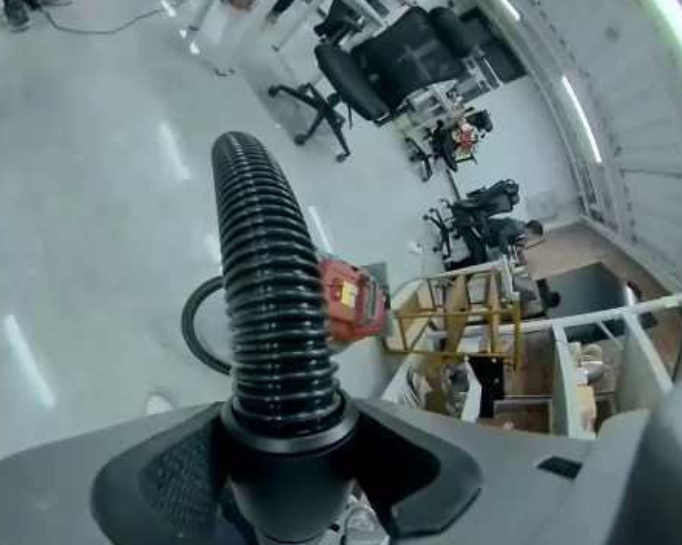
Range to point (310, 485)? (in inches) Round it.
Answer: 3 in
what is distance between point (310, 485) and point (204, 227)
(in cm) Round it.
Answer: 89 cm
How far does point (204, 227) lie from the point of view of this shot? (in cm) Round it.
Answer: 77 cm
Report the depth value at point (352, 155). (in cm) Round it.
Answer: 181 cm
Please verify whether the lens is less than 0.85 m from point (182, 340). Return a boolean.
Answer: True
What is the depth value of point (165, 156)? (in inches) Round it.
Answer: 27 in
